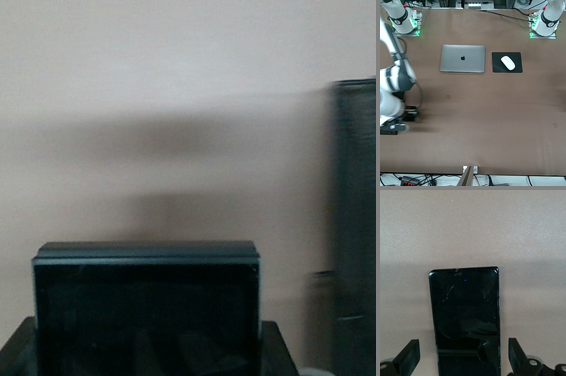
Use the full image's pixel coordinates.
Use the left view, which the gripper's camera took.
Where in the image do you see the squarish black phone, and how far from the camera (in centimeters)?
(147, 337), 13.6 centimeters

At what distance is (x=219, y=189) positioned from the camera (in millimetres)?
300

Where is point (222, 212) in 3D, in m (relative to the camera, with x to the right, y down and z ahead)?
(0.024, 0.017, 0.303)

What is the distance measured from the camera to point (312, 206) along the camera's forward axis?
0.304 metres

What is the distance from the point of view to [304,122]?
0.293 metres

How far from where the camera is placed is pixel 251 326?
136 millimetres

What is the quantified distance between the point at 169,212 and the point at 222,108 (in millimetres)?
81

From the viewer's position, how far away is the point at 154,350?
0.448 ft

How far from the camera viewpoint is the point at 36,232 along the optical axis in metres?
0.303

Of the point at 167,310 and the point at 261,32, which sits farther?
the point at 261,32

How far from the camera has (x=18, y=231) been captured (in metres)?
0.302

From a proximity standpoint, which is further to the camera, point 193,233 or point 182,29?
point 193,233

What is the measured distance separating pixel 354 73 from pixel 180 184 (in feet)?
0.458

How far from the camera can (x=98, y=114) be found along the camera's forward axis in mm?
288

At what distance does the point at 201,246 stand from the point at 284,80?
18.4cm

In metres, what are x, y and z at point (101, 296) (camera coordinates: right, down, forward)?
(-0.027, 0.034, 0.134)

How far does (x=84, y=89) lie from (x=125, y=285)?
0.612 feet
